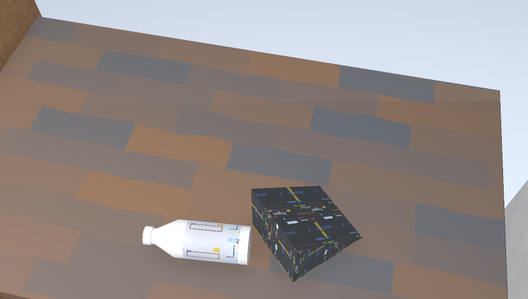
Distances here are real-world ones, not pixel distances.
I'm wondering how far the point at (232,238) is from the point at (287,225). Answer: About 9.8 cm
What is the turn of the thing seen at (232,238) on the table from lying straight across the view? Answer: About 6 degrees
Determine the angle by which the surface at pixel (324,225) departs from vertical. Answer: About 49 degrees
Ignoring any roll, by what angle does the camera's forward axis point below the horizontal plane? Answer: About 56 degrees
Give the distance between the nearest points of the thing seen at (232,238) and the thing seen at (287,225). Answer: About 1.2 cm
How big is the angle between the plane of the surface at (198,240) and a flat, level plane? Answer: About 25 degrees
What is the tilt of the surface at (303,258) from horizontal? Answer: About 90 degrees
